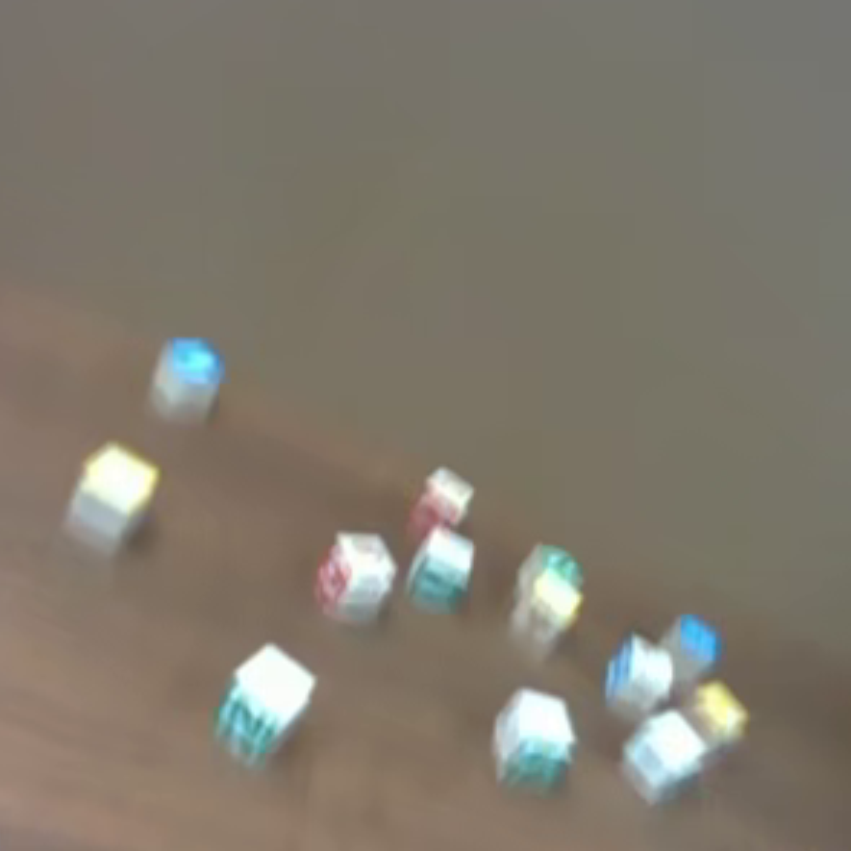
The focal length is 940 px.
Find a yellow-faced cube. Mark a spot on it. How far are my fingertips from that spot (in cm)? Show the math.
Where the fingertips would meet: pixel (445, 821), depth: about 9.5 cm
Yellow-faced cube: pixel (119, 477), depth: about 47.4 cm
Ahead = object depth - fingertip depth = 47.4 - 9.5 = 37.9 cm
Right of the fingertips: about -16.9 cm
Down from the fingertips: about -4.0 cm
Distance = sqrt(ahead^2 + right^2 + down^2) = sqrt(37.9^2 + (-16.9)^2 + (-4.0)^2) = 41.7 cm
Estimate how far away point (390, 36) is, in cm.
54.9
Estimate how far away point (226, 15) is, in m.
0.54
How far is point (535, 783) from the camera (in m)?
0.49
